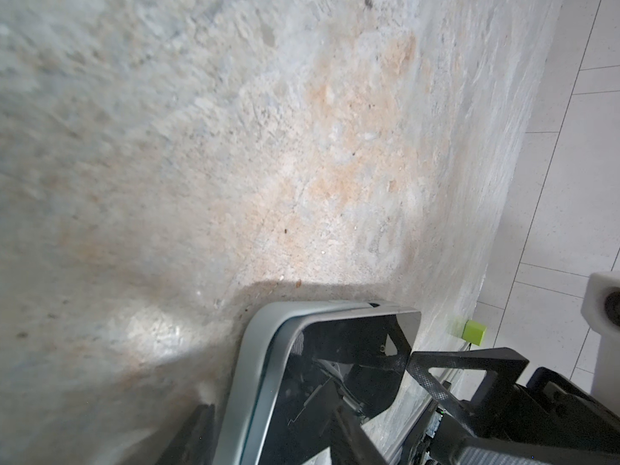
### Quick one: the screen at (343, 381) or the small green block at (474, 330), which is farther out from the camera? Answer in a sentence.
Of the two, the small green block at (474, 330) and the screen at (343, 381), the farther is the small green block.

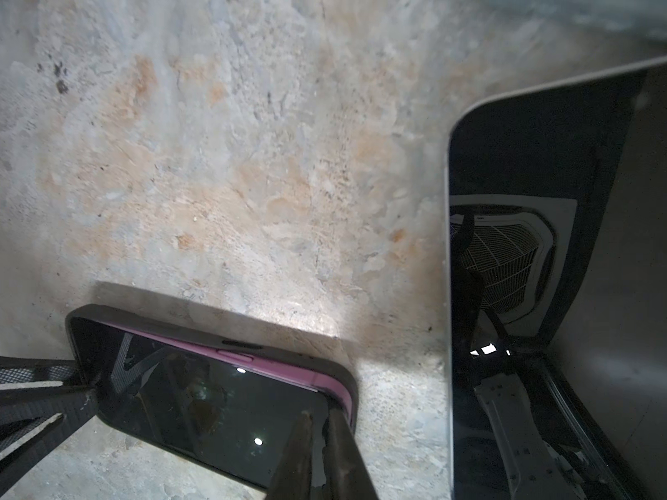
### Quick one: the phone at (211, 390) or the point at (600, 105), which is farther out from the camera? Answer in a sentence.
Of the two, the point at (600, 105) and the phone at (211, 390), the farther is the phone at (211, 390).

